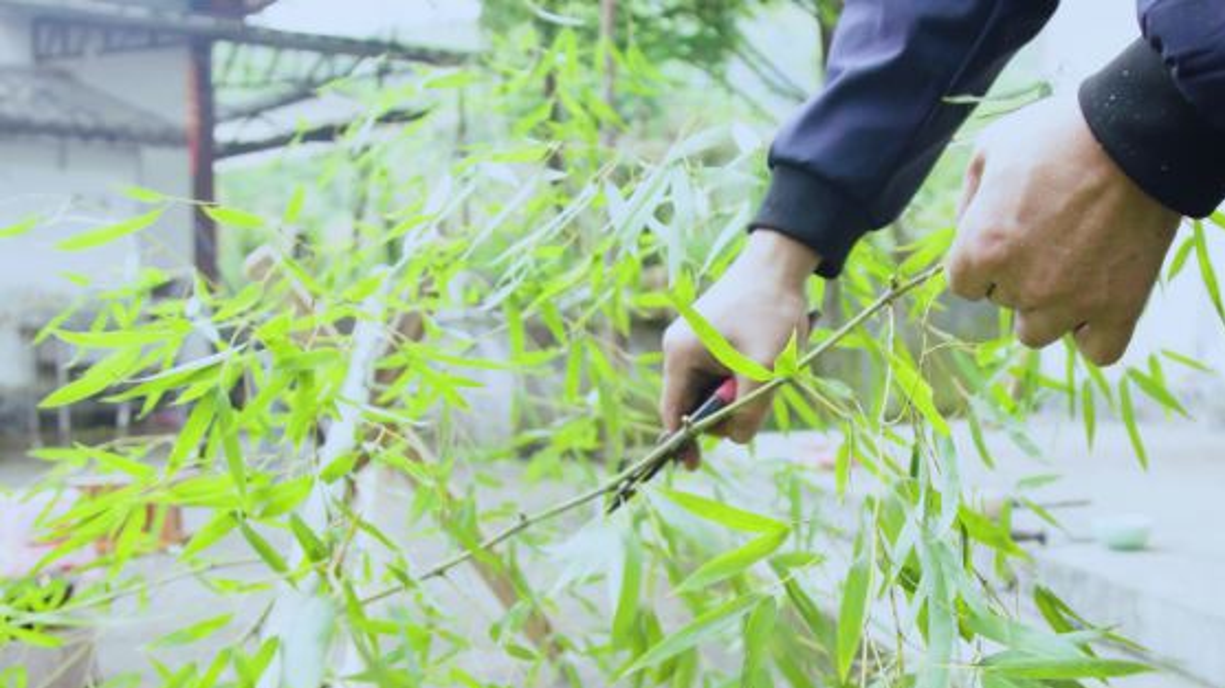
Question: So how far away from us is the sleeve cuff at x=1164, y=135 in this picture? [meters]
Answer: roughly 1.071 meters

Question: Give me the direct distance from the bamboo stalk at x=665, y=447 to the sleeve cuff at x=1164, y=135. [meters]
Answer: roughly 0.433 meters

Question: What distance separates the bamboo stalk at x=665, y=447 from the camera? [meters]
Answer: roughly 1.393 meters

Question: depth of the spot at pixel x=1127, y=95
[meters]
Answer: roughly 1.085 meters

Question: What's the z-distance of the spot at pixel x=878, y=572 from the camera? [meters]
Answer: roughly 1.218 meters

